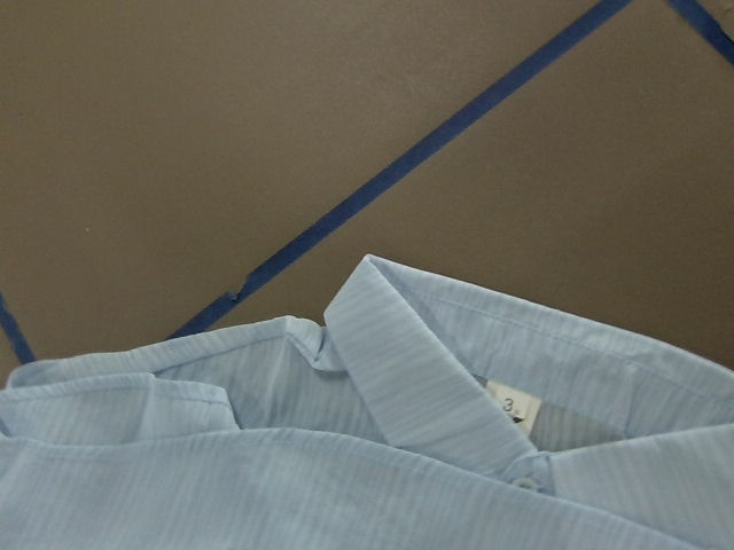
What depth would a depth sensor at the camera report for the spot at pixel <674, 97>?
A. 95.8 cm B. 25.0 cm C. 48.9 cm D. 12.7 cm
B. 25.0 cm

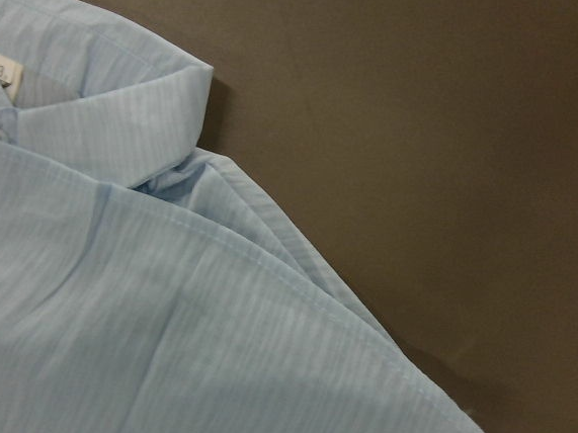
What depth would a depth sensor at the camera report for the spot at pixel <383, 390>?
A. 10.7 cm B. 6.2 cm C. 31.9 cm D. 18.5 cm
D. 18.5 cm

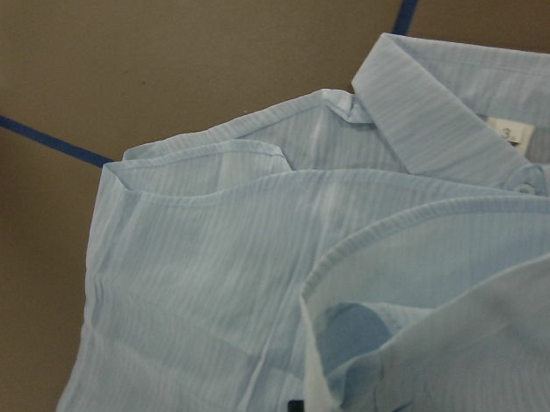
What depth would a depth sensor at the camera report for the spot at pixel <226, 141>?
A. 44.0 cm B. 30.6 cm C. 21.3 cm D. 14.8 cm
B. 30.6 cm

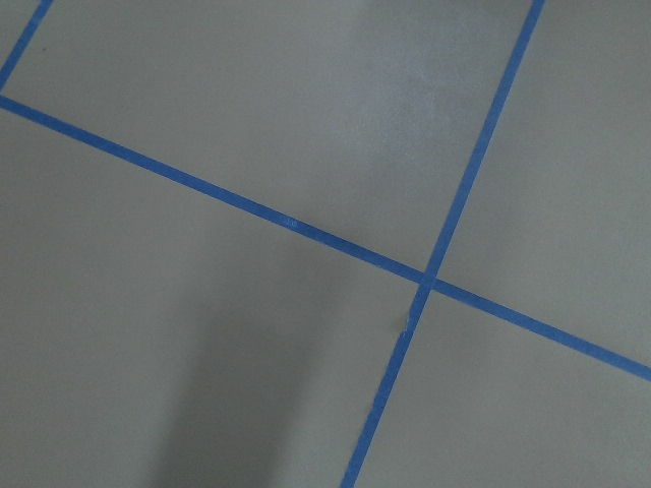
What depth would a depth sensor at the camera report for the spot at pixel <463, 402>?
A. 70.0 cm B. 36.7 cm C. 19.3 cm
B. 36.7 cm

